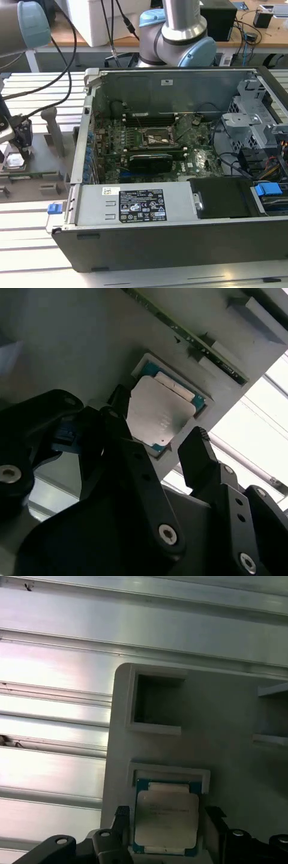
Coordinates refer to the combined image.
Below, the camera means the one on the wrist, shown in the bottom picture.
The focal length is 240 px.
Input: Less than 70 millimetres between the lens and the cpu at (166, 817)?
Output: no
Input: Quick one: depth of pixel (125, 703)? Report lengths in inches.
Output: 6.9 inches
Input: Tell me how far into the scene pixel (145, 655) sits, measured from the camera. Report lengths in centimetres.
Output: 18.2 centimetres
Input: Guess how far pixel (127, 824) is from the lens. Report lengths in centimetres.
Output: 12.9 centimetres
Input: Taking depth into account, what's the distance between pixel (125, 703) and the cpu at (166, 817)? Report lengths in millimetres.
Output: 85 millimetres
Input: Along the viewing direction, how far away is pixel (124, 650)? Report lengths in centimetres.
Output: 18.2 centimetres
